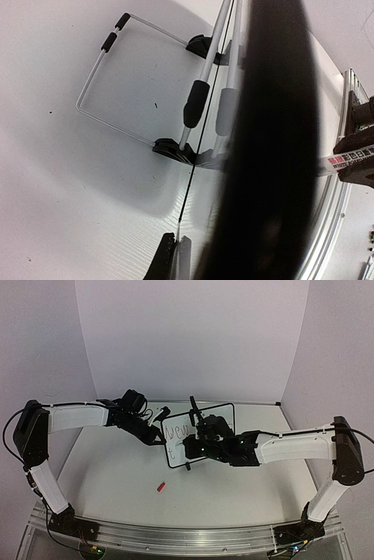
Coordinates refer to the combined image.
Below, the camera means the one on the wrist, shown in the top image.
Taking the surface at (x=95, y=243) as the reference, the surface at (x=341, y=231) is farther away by 16.1 cm.
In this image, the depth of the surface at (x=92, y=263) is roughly 17.5 cm.
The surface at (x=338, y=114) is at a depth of 42.4 cm.
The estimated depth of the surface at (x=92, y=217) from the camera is 18.7 cm.
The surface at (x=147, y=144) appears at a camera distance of 22.6 cm.
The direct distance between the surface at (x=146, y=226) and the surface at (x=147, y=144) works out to 9.2 cm.
